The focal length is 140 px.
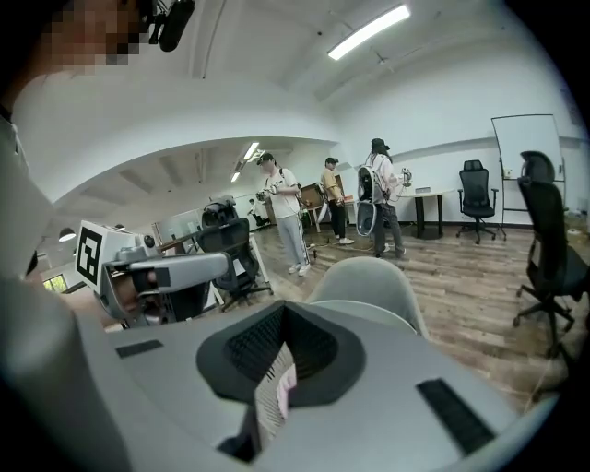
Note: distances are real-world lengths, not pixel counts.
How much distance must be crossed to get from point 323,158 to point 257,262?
309.1 centimetres

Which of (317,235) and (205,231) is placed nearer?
(205,231)

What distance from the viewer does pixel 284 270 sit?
7.479 feet

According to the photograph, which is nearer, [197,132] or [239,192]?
[197,132]

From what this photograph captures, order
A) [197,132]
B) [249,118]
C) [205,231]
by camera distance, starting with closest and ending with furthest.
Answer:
[205,231] < [197,132] < [249,118]

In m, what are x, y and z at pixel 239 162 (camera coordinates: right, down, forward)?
(-1.713, -2.449, 4.222)

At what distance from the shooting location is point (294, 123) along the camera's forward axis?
79.18 inches

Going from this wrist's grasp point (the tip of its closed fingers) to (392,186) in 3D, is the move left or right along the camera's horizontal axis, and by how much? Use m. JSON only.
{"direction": "right", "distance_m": 1.193}

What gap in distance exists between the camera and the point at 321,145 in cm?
315.2

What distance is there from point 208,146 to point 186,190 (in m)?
5.372

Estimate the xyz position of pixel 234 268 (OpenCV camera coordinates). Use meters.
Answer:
(-0.574, 0.343, 1.363)

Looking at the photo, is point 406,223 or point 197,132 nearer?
point 197,132

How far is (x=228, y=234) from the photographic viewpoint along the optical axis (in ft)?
4.088

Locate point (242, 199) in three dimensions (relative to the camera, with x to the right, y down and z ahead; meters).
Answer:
(-2.023, -1.538, 5.688)

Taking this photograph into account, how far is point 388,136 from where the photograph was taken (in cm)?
193.2

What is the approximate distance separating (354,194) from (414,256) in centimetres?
199.1

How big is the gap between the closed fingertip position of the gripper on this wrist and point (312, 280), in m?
1.787

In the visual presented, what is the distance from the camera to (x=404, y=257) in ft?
4.918

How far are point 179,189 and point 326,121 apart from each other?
6453 mm

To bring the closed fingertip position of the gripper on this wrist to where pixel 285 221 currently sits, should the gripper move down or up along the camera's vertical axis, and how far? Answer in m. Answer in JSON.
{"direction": "up", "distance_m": 0.244}

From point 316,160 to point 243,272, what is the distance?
339.0 cm

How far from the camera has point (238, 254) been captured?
1.396 metres

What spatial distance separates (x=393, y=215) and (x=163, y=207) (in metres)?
7.792

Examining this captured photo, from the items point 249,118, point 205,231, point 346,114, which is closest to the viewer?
point 205,231

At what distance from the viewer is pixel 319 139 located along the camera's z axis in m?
2.342

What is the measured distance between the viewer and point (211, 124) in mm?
1380

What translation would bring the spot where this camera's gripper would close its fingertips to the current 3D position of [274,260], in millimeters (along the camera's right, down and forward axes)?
(-323, 458, 2713)
